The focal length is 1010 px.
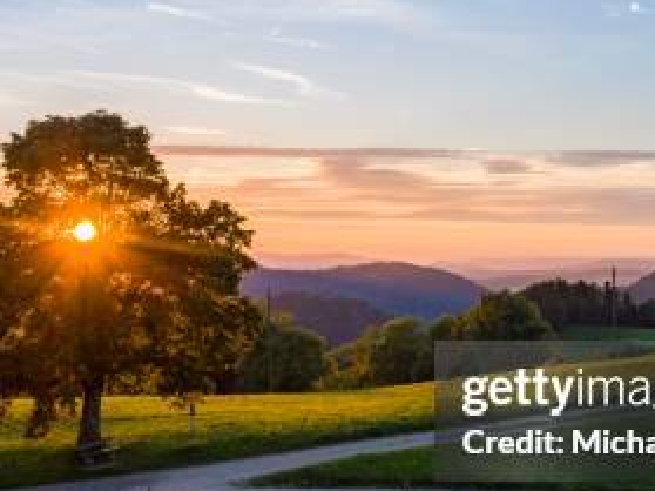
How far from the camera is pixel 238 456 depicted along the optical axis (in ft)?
124

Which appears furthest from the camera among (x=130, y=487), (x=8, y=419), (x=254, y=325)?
(x=8, y=419)

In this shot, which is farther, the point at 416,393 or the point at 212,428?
the point at 416,393

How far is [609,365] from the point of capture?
2253 inches

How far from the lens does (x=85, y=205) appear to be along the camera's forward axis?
121ft

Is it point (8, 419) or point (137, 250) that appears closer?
point (137, 250)

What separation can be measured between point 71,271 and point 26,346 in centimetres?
305

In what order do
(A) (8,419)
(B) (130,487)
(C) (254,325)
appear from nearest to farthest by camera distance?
1. (B) (130,487)
2. (C) (254,325)
3. (A) (8,419)

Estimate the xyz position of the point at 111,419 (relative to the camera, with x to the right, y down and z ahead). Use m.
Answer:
(-10.59, 8.53, 49.44)

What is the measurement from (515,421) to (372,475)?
12.0m

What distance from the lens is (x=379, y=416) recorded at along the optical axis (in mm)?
44452

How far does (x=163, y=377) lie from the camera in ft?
123

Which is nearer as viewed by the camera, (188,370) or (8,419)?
(188,370)

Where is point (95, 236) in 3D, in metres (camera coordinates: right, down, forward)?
(-8.40, -0.32, 36.48)

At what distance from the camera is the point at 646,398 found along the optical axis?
46259 millimetres

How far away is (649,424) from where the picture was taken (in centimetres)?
4025

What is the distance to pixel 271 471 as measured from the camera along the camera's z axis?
34.1 metres

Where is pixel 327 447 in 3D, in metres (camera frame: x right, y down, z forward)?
(-0.01, 7.80, 39.09)

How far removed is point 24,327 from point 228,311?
7.55 meters

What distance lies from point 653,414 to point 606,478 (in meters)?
12.7

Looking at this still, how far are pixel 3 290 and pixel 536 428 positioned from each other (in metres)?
20.6

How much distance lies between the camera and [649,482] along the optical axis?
30.3 metres

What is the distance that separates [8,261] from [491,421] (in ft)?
66.8
